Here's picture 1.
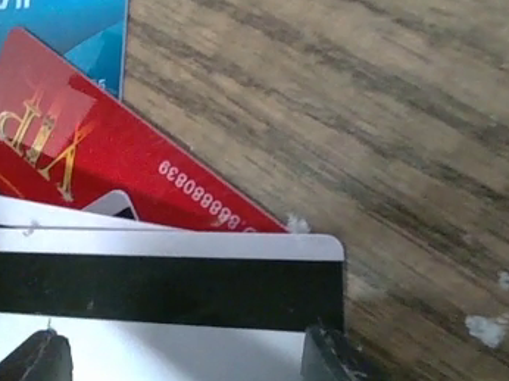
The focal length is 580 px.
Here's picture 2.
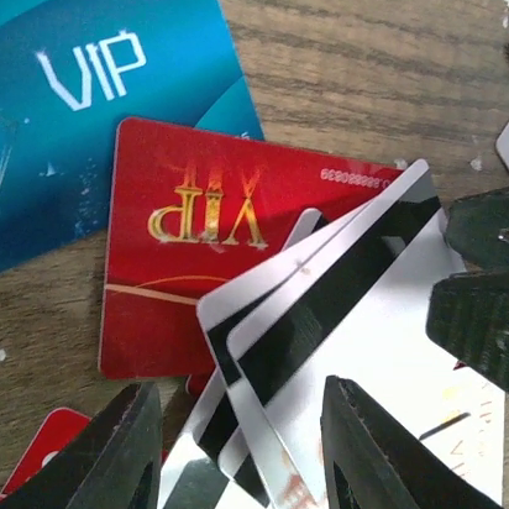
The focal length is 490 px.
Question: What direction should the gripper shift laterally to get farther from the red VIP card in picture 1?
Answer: right

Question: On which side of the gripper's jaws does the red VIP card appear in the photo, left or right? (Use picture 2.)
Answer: left

